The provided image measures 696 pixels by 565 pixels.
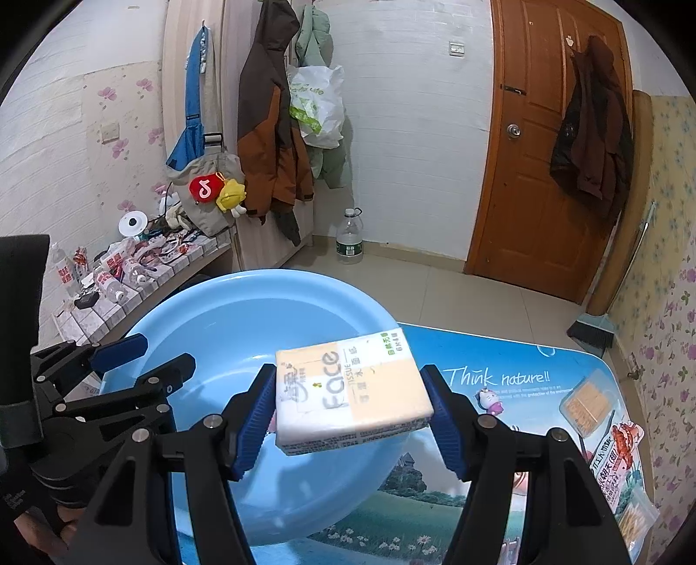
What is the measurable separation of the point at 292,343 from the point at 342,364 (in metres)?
0.189

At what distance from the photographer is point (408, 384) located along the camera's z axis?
104mm

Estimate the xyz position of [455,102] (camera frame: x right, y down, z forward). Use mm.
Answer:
(550, -1007, 1016)

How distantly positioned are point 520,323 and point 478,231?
0.573m

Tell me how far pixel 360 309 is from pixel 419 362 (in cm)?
12.2

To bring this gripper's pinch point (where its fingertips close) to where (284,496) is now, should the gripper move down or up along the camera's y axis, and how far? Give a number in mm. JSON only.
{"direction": "down", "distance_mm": 128}

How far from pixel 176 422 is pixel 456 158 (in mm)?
1524

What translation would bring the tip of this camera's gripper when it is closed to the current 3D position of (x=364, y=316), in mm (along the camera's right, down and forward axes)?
(12, -20, 107)

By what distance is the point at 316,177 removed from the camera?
1.169m

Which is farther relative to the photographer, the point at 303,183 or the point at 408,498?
the point at 303,183

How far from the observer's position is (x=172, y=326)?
235mm

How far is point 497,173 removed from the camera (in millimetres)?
1150

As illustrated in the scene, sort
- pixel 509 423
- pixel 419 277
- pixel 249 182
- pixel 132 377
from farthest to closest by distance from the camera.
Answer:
1. pixel 419 277
2. pixel 249 182
3. pixel 509 423
4. pixel 132 377

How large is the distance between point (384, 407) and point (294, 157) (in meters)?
1.038

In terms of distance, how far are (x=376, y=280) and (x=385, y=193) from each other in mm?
519

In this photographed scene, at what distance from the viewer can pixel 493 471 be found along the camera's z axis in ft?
0.166

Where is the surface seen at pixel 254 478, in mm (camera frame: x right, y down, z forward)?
(-84, 160, 185)

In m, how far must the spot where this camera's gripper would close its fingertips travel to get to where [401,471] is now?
0.145

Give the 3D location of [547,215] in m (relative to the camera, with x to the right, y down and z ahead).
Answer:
(1.121, -0.468, 1.145)

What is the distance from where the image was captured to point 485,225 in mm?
1343

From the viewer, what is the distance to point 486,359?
308 millimetres

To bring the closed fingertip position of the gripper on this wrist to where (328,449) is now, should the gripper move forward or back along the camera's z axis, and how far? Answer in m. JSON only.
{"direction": "back", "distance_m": 0.031}

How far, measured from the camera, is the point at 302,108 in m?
0.825

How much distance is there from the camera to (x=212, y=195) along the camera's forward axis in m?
0.800

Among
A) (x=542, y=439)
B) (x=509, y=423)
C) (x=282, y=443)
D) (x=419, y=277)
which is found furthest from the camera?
(x=419, y=277)

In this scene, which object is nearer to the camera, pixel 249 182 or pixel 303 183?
pixel 249 182

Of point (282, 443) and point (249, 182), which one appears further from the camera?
point (249, 182)
